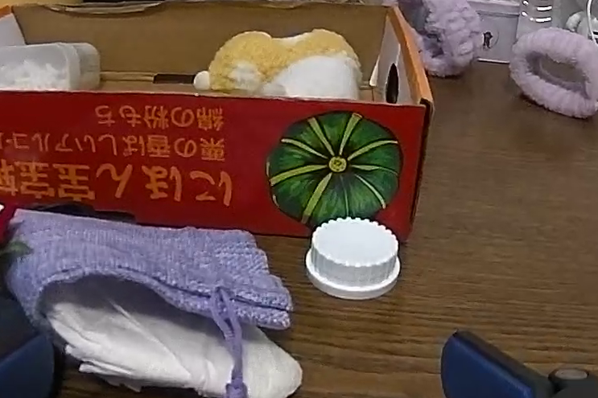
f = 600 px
Across the image, toward the purple pouch @ column 152, row 266, which way does the plush toy @ column 289, row 65 need to go? Left or right?

left

From the camera's view, does the box @ column 128, row 170 sit to the right or to the left of the plush toy @ column 289, row 65?

left

Depth check: is the purple pouch @ column 152, row 266 closer to or farther from the camera than the box @ column 128, row 170 is? Answer closer or farther.

closer

The purple pouch @ column 152, row 266 is fixed in place; which horizontal direction should the white lid @ column 353, row 258 be shifted to reach it?

left

